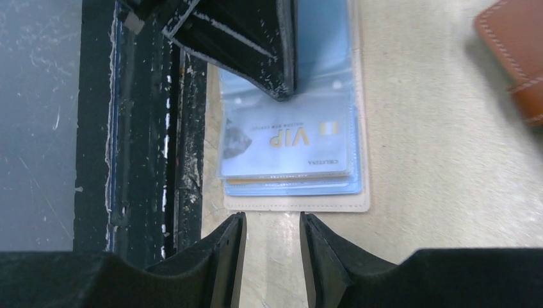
Q1. Do you know how far the fingertips are from the brown card holder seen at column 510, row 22? Roughly is fine.
A1. Measured from the fingertips, the brown card holder is 15 centimeters away.

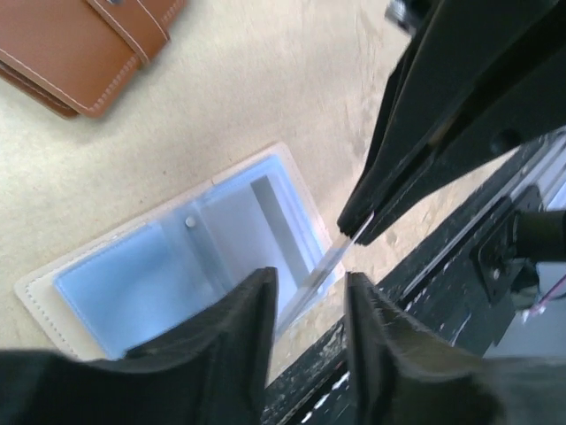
Q2. Do you know how far the fingertips are from the tan wallet seen at column 67, row 48? Roughly is fine.
A2. Measured from the fingertips, the tan wallet seen at column 67, row 48 is 14 centimeters away.

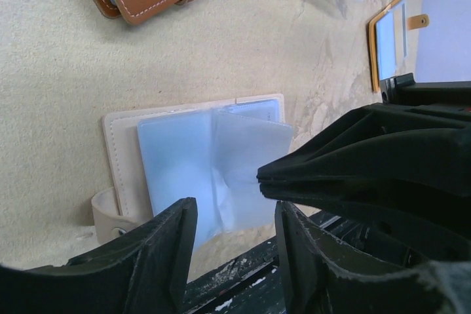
Q3. Do you know how far the fingertips are from the brown wallet? Roughly is fine.
A3. Measured from the fingertips, the brown wallet is 11 centimeters away.

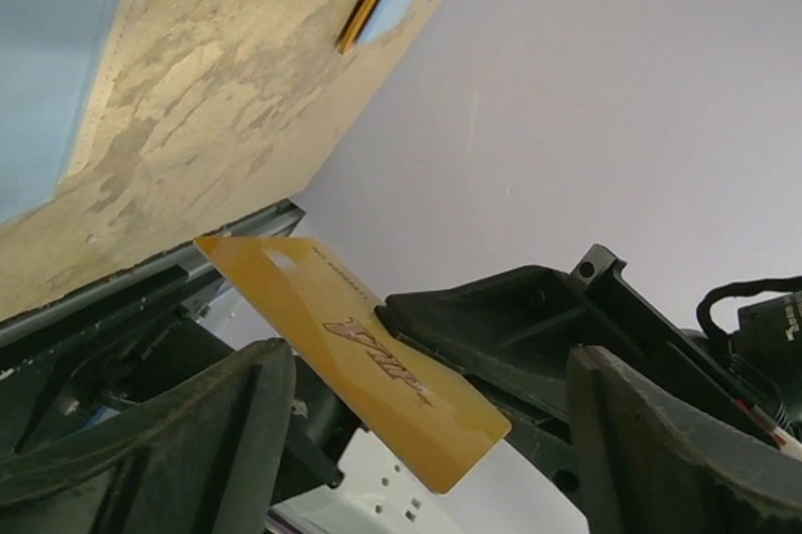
Q4. Do you know how far the fingertips are from the gold card seen at column 432, row 418? Roughly is fine.
A4. Measured from the fingertips, the gold card seen at column 432, row 418 is 2 centimeters away.

